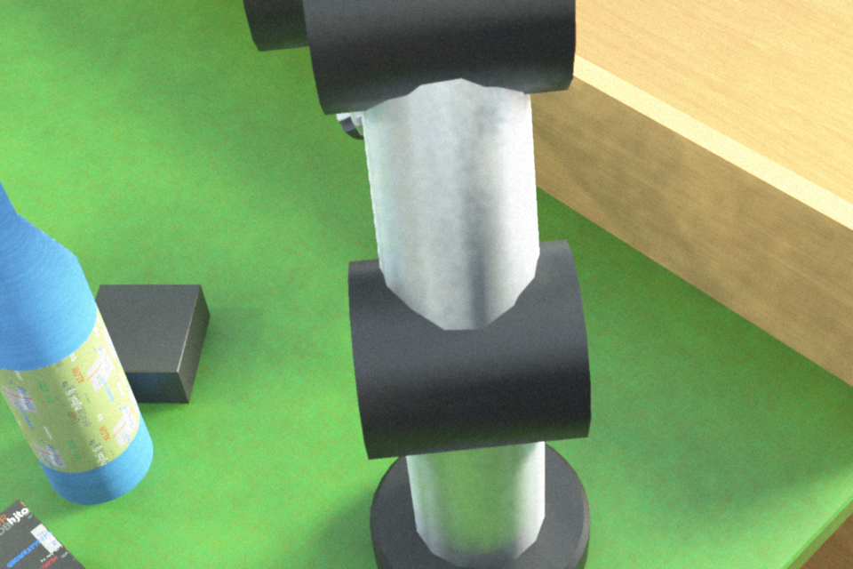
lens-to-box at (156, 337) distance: 89.6 centimeters
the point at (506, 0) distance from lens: 52.2 centimeters
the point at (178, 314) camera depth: 91.0 centimeters
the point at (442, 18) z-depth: 52.5 centimeters
